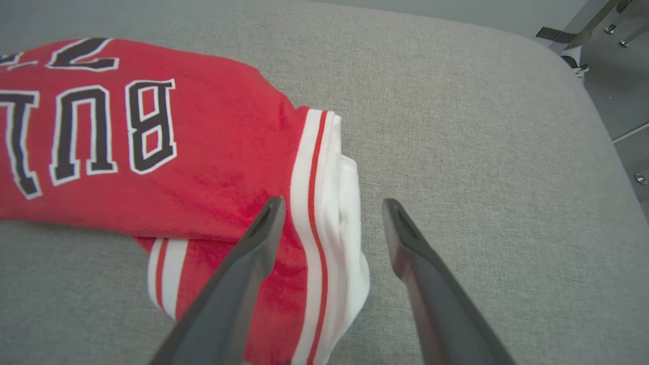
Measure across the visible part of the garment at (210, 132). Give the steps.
True size ~ 13.7 cm
Edges: (142, 247), (250, 66)
Size in pixels = sqrt((250 - 142)**2 + (247 - 66)**2) = 211 px
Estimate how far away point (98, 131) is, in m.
0.132
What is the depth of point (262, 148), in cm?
15.5
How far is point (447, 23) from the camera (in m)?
0.302
